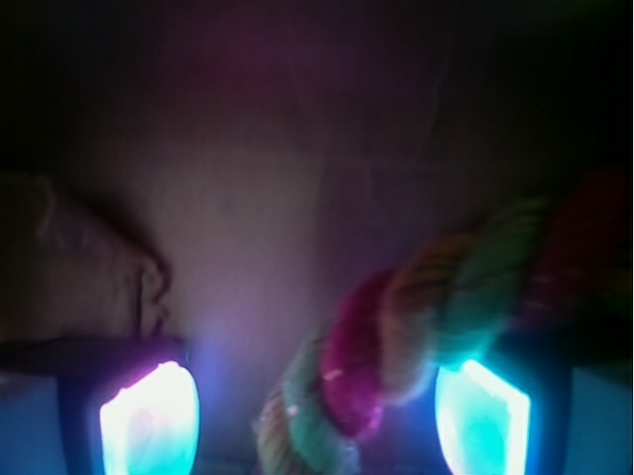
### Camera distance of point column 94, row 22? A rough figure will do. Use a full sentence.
The depth of point column 94, row 22 is 0.09 metres.

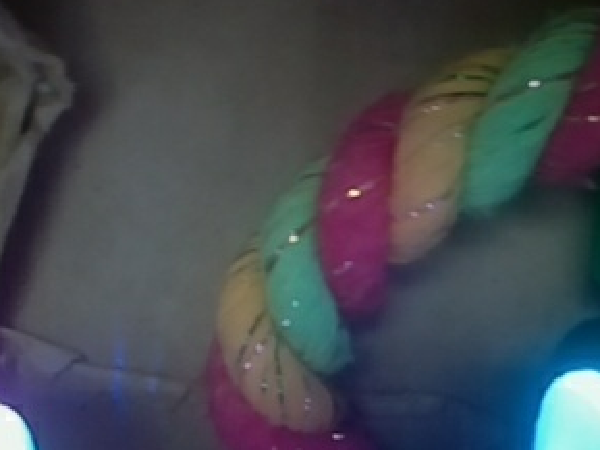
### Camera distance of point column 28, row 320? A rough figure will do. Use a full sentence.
The depth of point column 28, row 320 is 0.09 metres.

